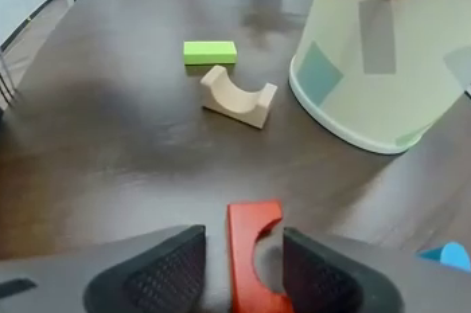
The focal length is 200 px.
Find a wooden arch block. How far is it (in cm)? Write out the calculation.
Location: (224, 97)
Opposite edges: (200, 82), (268, 107)
Size in the image = √((268 - 200)² + (107 - 82)²) = 72 px
True size ≈ 6.0 cm
Depth = focal length · true size / size in the image = 200 · 6.0 / 72 = 16.7 cm
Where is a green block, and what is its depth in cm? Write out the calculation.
Location: (197, 51)
Opposite edges: (183, 53), (236, 53)
Size in the image = 236 - 183 = 53 px
True size ≈ 6.0 cm
Depth = focal length · true size / size in the image = 200 · 6.0 / 53 = 22.6 cm
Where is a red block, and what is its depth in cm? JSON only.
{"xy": [250, 302], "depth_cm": 8.5}
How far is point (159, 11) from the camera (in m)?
0.320
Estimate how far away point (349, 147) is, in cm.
17.8
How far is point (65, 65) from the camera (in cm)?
19.8
